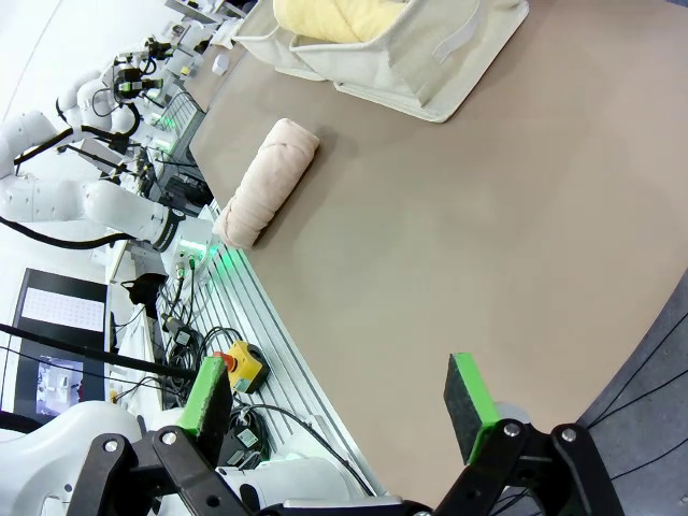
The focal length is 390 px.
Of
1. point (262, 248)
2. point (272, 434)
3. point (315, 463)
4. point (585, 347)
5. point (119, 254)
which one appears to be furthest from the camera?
point (119, 254)

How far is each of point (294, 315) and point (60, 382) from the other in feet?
3.068

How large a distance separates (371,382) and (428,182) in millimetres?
224

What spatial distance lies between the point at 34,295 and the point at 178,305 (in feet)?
1.910

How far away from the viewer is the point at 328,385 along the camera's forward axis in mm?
427

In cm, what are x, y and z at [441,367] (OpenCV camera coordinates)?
(8.6, 9.1, 34.2)

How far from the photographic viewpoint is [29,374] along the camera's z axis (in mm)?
855

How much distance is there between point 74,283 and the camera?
1.190 meters

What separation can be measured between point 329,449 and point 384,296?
0.298m

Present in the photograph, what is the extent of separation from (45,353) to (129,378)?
30.6cm

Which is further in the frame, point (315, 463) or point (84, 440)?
point (315, 463)

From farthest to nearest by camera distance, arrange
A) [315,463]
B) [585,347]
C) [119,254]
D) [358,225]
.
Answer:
[119,254] → [315,463] → [358,225] → [585,347]

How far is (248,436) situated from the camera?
66.7cm

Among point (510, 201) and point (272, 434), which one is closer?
point (510, 201)

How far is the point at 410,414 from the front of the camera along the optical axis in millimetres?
347

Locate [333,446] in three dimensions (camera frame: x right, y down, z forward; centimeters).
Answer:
(-2.0, 28.0, 56.8)

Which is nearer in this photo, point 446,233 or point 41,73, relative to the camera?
point 446,233

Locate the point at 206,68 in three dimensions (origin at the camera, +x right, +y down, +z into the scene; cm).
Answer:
(-91.1, -130.2, 221.7)

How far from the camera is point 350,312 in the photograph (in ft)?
1.442

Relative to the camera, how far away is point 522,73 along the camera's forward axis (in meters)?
0.368

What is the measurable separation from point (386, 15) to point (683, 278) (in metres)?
0.417

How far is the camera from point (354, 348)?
16.50 inches

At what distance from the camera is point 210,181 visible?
2.868ft
